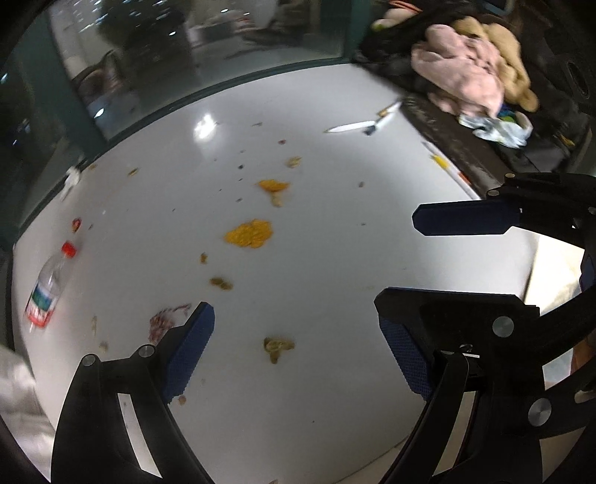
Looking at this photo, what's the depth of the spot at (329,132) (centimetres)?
39.1 centimetres.
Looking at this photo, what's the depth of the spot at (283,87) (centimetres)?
47.7 centimetres.
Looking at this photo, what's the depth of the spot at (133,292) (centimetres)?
25.8 centimetres.
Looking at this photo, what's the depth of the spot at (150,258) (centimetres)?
28.2 centimetres.
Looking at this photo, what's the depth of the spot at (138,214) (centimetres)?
31.5 centimetres.
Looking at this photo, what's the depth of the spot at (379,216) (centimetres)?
31.0 centimetres.
